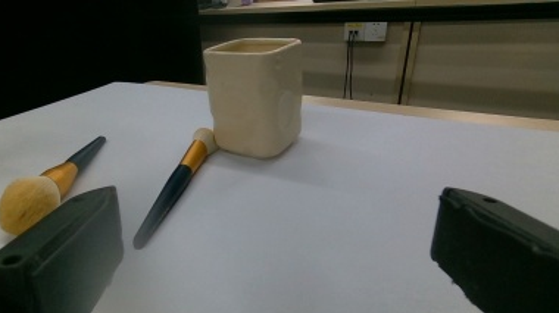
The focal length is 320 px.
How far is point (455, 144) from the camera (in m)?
0.33
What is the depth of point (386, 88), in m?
1.45
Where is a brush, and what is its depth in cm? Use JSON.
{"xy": [202, 147], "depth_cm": 33.9}
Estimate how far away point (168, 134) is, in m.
0.42
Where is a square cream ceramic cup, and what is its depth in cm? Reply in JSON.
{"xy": [255, 72], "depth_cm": 28.5}
